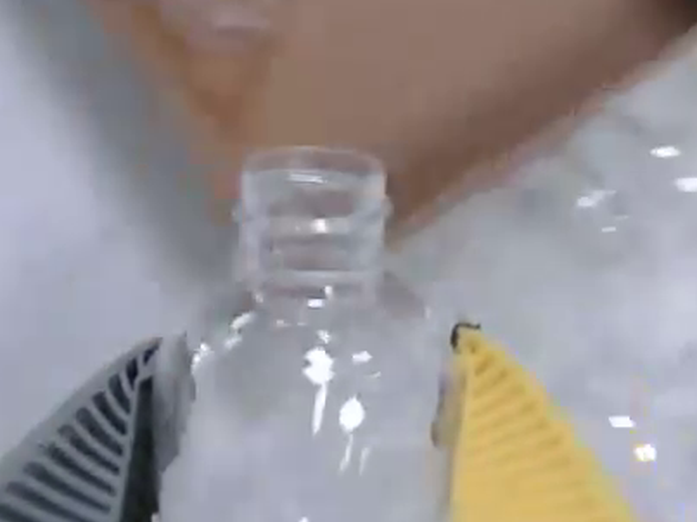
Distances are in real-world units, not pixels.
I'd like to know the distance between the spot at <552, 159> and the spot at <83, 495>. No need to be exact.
6 inches or so.
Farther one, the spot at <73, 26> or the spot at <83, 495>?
The spot at <73, 26> is further.
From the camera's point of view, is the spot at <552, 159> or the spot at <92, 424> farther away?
That's the spot at <552, 159>.
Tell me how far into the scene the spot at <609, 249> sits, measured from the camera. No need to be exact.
Somewhere near 8 inches.
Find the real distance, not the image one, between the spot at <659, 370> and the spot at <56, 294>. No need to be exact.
I'd say 6 inches.
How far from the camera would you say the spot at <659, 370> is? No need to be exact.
The camera is 8 inches from the spot at <659, 370>.
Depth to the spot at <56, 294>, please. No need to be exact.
Depth: 9 inches.
